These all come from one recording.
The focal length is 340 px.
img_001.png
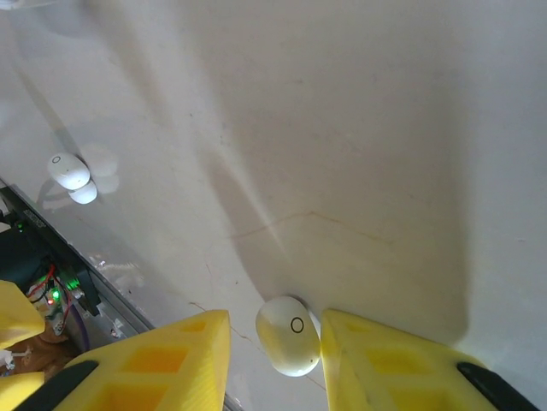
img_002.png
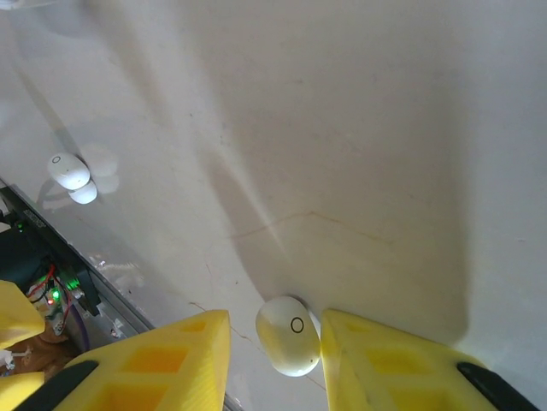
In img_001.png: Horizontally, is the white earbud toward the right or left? Left.
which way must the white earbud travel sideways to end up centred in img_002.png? Right.
